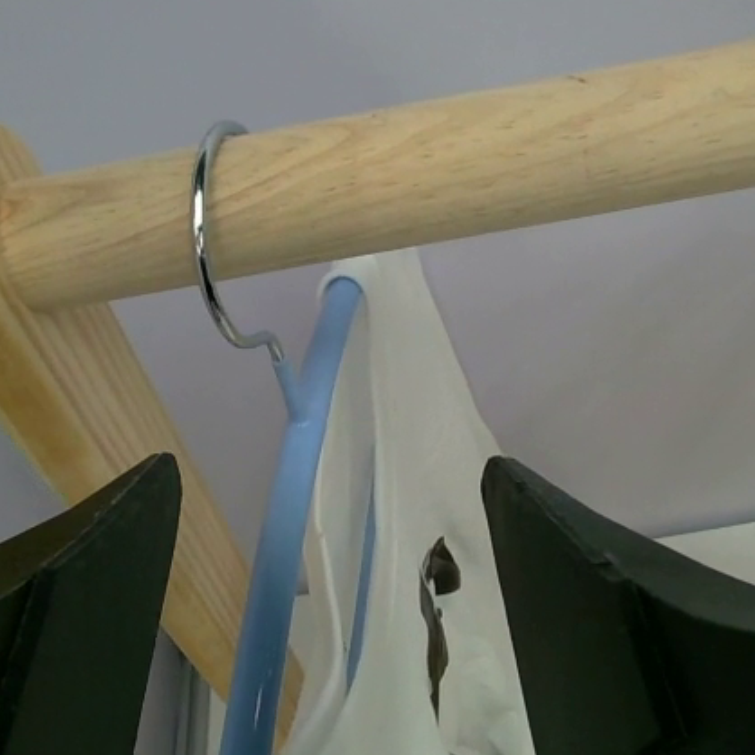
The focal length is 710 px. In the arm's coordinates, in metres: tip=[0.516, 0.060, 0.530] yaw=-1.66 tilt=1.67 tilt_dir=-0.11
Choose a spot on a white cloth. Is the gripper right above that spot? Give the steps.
White cloth: pixel (369, 746)
Where the gripper would land: (408, 734)
Gap right in the image ≈ -0.010 m
Gap up in the image ≈ -0.013 m
Image right, in the arm's axes = (cos(yaw), sin(yaw)) = (cos(-1.66), sin(-1.66)) = (-0.089, -0.996)
Image up, in the arm's axes = (-sin(yaw), cos(yaw)) = (0.996, -0.089)
Move = gap right * image right + gap up * image up = -0.010 * (-0.089, -0.996) + (-0.013) * (0.996, -0.089) = (-0.012, 0.011) m
Goal = tip + move = (0.516, 0.060) + (-0.012, 0.011) = (0.504, 0.071) m
Length of the move = sqrt((-0.012)^2 + 0.011^2) = 0.016 m
Lined up (within 0.02 m)? 0.016 < 0.02, so yes
